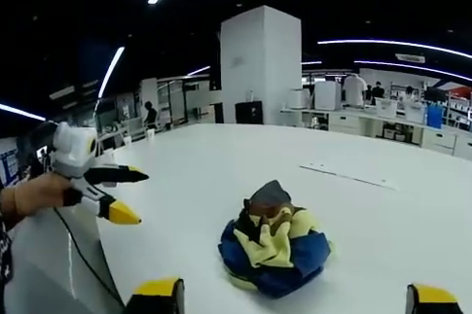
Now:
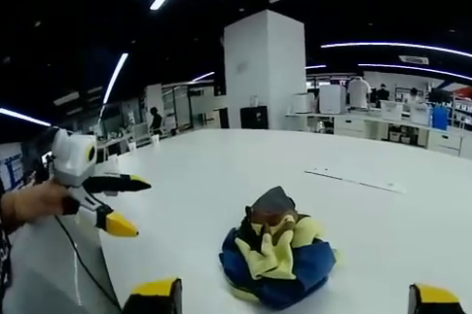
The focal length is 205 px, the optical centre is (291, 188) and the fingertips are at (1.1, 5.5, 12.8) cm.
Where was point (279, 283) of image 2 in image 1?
[278, 271]
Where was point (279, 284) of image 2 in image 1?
[278, 272]
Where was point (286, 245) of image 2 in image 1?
[284, 236]
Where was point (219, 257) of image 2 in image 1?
[218, 247]
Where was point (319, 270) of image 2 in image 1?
[315, 260]
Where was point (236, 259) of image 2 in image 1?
[234, 249]
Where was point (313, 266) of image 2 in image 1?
[309, 255]
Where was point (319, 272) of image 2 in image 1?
[315, 261]
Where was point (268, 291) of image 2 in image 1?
[266, 279]
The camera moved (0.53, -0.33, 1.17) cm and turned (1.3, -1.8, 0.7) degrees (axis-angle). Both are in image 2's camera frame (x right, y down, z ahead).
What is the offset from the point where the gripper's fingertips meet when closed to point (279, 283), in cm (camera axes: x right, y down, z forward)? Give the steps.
Same point in image 1: (278, 271)
Lens distortion: small
Corrected for the turn = (278, 271) rotated by (-1.3, 1.8, -0.7) degrees = (285, 276)
Parallax in y = 276 - 283 = -7 px, too small to triangulate
Estimated depth ≈ 19.7 cm
Right of the camera ≈ -1.2 cm
Down from the camera ≈ 9.8 cm
From the fingertips = (right, down, depth) - fingertips = (-1.2, 9.8, 19.7) - (1.1, 5.5, 12.8) = (-2.3, 4.3, 6.9) cm
If I closed now, would that point be between the fingertips? no
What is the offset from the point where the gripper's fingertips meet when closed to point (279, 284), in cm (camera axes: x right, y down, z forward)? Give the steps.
Same point in image 1: (278, 272)
Lens distortion: small
Corrected for the turn = (278, 272) rotated by (-1.3, 1.8, -0.7) degrees = (285, 277)
Parallax in y = 277 - 284 = -7 px, too small to triangulate
Estimated depth ≈ 19.8 cm
Right of the camera ≈ -1.2 cm
Down from the camera ≈ 10.0 cm
From the fingertips = (right, down, depth) - fingertips = (-1.2, 10.0, 19.8) - (1.1, 5.5, 12.8) = (-2.3, 4.5, 7.0) cm
If I closed now, would that point be between the fingertips? no
